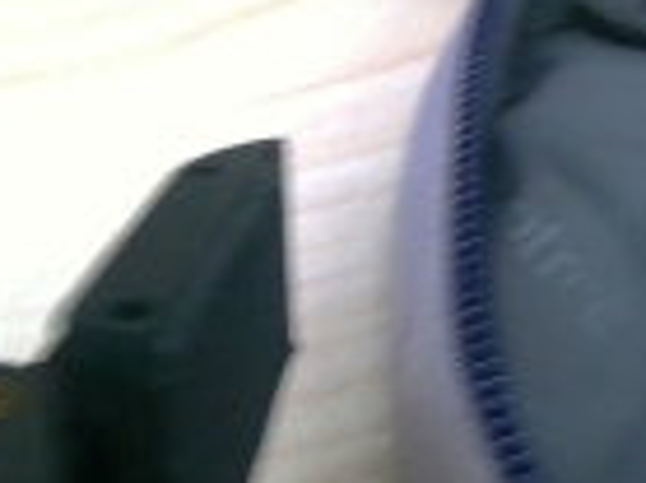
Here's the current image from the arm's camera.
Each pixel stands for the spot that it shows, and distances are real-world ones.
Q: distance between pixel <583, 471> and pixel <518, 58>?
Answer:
Estimated: 6.8 centimeters.
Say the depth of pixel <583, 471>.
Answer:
I'd estimate 12.3 centimeters.
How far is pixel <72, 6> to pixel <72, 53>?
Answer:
About 0.9 centimeters, straight-line.
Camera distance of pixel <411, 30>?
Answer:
That's 16.6 centimeters.
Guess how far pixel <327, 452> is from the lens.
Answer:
That's 14.1 centimeters.
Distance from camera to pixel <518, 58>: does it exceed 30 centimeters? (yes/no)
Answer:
no
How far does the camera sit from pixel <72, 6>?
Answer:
That's 17.1 centimeters.
